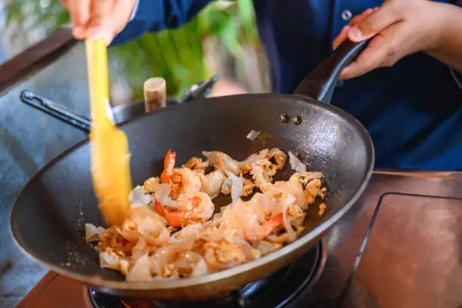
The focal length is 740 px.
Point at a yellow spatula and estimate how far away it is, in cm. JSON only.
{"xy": [106, 142], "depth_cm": 67.3}
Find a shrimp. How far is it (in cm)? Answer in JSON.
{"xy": [188, 210], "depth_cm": 68.0}
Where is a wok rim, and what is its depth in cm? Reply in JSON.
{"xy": [226, 272], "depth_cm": 54.2}
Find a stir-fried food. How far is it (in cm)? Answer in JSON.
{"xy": [192, 219], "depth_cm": 67.4}
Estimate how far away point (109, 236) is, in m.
0.654
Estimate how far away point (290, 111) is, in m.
0.718
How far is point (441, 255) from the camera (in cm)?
65.9
